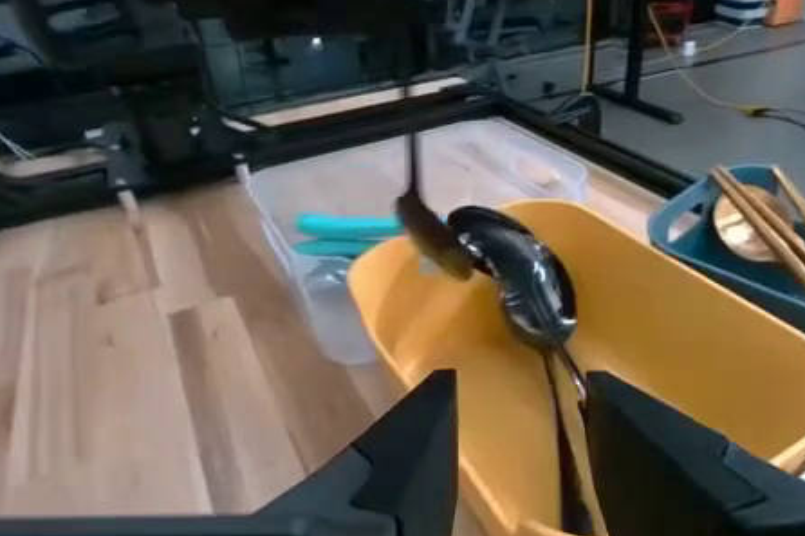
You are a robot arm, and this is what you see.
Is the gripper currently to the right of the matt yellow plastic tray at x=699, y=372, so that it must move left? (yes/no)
No
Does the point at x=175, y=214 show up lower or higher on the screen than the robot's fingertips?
In the picture, the point at x=175, y=214 appears higher than the robot's fingertips.
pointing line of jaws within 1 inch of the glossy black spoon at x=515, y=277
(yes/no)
No
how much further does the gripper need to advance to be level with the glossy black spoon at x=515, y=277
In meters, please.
About 0.20 meters, forward only.
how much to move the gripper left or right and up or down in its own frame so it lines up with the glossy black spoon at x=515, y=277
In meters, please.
To center the glossy black spoon at x=515, y=277 on the tool axis, the gripper moves 0.01 meters to the right and 0.05 meters down.
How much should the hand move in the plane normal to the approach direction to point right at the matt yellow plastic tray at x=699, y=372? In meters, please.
You'd move 0.10 meters to the right and 0.08 meters down.
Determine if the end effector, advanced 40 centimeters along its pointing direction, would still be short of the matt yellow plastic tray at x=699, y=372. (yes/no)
No
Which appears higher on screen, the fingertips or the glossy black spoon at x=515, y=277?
In the photo, the glossy black spoon at x=515, y=277 appears higher than the fingertips.
